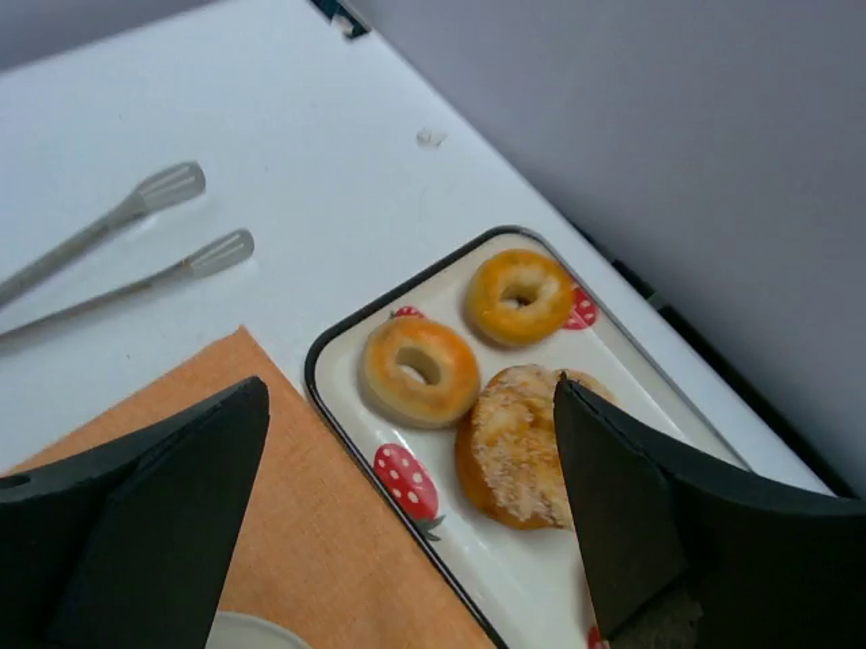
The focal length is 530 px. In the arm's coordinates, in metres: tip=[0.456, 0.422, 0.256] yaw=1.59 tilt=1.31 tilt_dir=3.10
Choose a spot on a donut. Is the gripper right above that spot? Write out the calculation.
Donut: pixel (518, 296)
Where the gripper would land: (346, 491)
Gap right in the picture ≈ 0.122 m
Gap up in the picture ≈ 0.150 m
Picture right, in the arm's axes = (cos(yaw), sin(yaw)) = (cos(1.59), sin(1.59)) = (-0.019, 1.000)
Picture up, in the arm's axes = (-sin(yaw), cos(yaw)) = (-1.000, -0.019)
Move = gap right × picture right + gap up × picture up = 0.122 × (-0.019, 1.000) + 0.150 × (-1.000, -0.019) = (-0.152, 0.119) m
Target = tip + move = (0.456, 0.422) + (-0.152, 0.119) = (0.304, 0.541) m
Length of the move = √((-0.152)² + 0.119²) = 0.193 m
Lined up (within 0.02 m)? 0.193 ≥ 0.02, so no
